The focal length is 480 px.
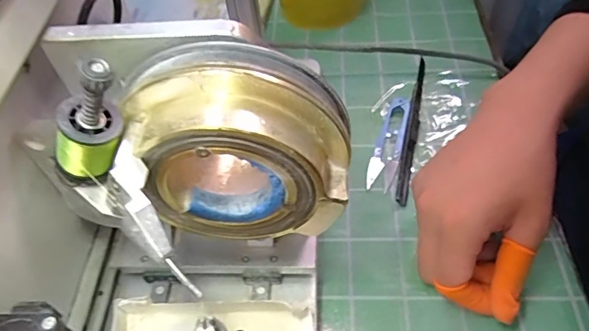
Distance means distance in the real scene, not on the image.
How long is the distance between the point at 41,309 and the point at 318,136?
0.17 metres

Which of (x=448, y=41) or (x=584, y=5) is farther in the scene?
(x=448, y=41)

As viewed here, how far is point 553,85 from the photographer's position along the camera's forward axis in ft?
1.07

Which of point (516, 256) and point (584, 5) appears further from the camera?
point (584, 5)

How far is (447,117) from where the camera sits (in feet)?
1.49

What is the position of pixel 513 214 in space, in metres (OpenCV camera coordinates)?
(0.140, 0.031, 0.309)

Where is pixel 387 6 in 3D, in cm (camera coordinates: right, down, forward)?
(10.9, -18.7, 56.8)

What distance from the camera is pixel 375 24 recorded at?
0.55m

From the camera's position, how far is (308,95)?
21.8 centimetres

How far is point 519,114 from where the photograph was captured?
0.32m

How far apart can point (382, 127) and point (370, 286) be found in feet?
0.51

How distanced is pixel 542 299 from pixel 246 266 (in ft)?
0.69

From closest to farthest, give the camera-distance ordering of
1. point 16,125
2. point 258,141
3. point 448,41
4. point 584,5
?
1. point 258,141
2. point 16,125
3. point 584,5
4. point 448,41

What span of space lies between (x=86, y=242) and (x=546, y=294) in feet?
1.12

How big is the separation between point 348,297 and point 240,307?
81 mm

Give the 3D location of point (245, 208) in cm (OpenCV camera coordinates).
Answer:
(-2.7, 2.4, 26.2)

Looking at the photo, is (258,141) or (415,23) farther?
(415,23)

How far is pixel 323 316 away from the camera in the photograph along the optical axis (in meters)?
0.35

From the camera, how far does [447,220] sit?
12.14 inches

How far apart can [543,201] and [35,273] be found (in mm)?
332

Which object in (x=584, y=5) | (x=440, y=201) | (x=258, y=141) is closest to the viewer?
(x=258, y=141)

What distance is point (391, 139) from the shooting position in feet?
1.45

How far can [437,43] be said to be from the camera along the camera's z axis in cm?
51.4
